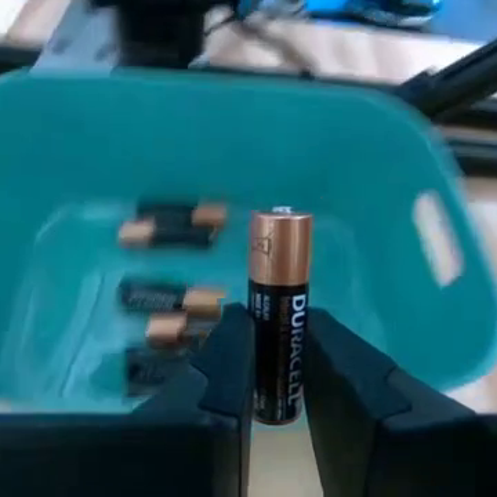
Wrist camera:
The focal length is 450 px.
- The length of the black-and-copper battery is what?
- About 46 mm.
- Estimate the black-and-copper battery's real width, not how big it looks in the image.
- About 11 mm.
